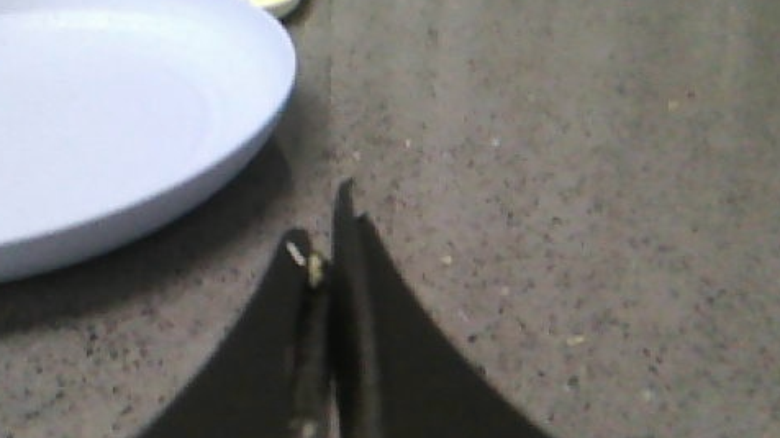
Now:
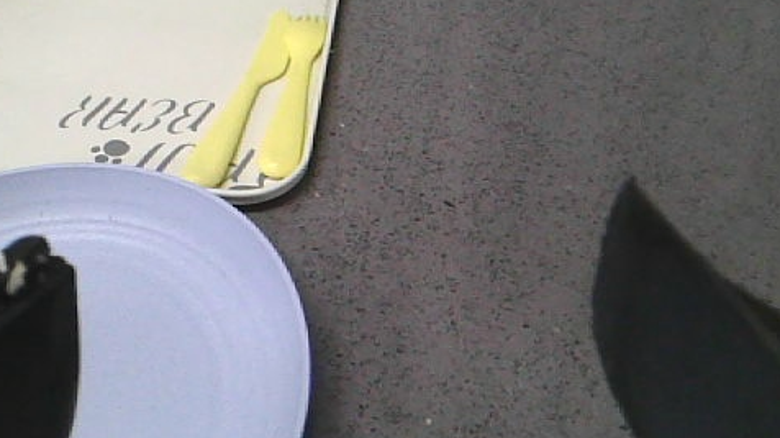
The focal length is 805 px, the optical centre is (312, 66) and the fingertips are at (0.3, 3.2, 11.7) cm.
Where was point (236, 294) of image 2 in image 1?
[228, 50]
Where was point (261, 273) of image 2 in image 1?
[253, 30]
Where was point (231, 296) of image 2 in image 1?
[223, 52]
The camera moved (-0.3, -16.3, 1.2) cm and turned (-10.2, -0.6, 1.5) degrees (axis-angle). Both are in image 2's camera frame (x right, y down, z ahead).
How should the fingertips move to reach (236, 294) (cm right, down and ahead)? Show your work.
Match in image 1: (228, 50)
Lens distortion: small
With the camera's turn undone = (228, 50) rotated by (10.2, 0.6, -1.5) degrees = (233, -93)
Shift in y = -93 - 294 = -387 px
Pixels from centre = -93 - 66 = -159 px
Depth = (focal length * move down - pixels from centre * move ahead) / shift = (805 * (-16.3) - (-159) * 1.2) / (-387) = (-13121.5 - (-190.8)) / (-387) = -12930.7 / (-387) = 33.4 cm
Right of the camera = (x - centre x) * depth / focal length = (236 - 312) * 33.4 / 805 = -3.2 cm
Down from the camera = (y - centre y) * depth / focal length = (294 - 66) * 33.4 / 805 = 9.5 cm
From the fingertips = (right, down, depth) - fingertips = (-3.2, 9.5, 33.4) - (0.3, 3.2, 11.7) = (-3.5, 6.3, 21.7) cm
Between the fingers? no
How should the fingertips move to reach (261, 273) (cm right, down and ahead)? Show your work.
Match in image 1: (253, 30)
Lens distortion: small
With the camera's turn undone = (253, 30) rotated by (10.2, 0.6, -1.5) degrees = (257, -115)
Shift in y = -115 - 273 = -388 px
Pixels from centre = -115 - 66 = -181 px
Depth = (focal length * move down - pixels from centre * move ahead) / shift = (805 * (-16.3) - (-181) * 1.2) / (-388) = (-13121.5 - (-217.2)) / (-388) = -12904.3 / (-388) = 33.3 cm
Right of the camera = (x - centre x) * depth / focal length = (261 - 312) * 33.3 / 805 = -2.1 cm
Down from the camera = (y - centre y) * depth / focal length = (273 - 66) * 33.3 / 805 = 8.6 cm
From the fingertips = (right, down, depth) - fingertips = (-2.1, 8.6, 33.3) - (0.3, 3.2, 11.7) = (-2.4, 5.4, 21.6) cm
Between the fingers? no
